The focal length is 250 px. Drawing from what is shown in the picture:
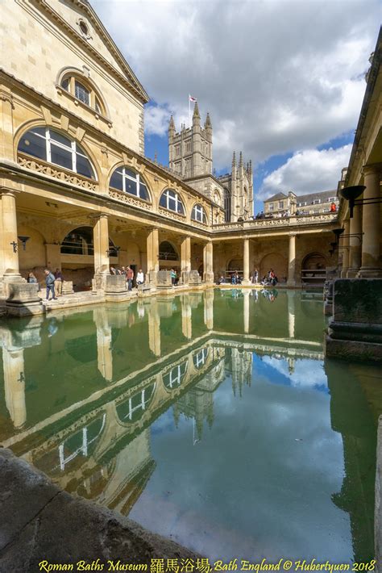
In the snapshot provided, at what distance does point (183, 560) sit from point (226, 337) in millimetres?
4829

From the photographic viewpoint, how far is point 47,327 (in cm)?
709

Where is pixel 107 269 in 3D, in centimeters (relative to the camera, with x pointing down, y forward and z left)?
(-86, 1320, 435)

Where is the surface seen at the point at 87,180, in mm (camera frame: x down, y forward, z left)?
(-5409, 12922, 5286)

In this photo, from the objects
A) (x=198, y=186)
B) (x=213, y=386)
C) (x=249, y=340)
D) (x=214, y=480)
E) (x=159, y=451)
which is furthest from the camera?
(x=198, y=186)

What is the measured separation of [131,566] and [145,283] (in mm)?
14889

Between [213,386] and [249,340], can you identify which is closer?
[213,386]

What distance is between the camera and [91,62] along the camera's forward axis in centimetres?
1523

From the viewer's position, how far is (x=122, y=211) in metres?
14.7

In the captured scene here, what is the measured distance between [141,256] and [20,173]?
12.6 meters

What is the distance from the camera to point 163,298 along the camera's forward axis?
14.3 m

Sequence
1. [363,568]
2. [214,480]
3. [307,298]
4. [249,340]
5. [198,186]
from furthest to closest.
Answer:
[198,186], [307,298], [249,340], [214,480], [363,568]

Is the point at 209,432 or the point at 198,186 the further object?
the point at 198,186

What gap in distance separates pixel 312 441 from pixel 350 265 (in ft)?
32.5

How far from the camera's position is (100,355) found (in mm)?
4703

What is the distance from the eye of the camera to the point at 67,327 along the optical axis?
705cm

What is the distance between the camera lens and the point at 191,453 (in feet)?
7.18

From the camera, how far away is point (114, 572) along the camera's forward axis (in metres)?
1.07

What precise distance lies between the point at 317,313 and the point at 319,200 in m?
60.5

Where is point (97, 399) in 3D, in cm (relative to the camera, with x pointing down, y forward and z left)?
(140, 313, 116)

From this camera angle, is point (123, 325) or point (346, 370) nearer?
point (346, 370)

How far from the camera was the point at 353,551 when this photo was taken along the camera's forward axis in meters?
1.37

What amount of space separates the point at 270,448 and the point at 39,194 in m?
12.2
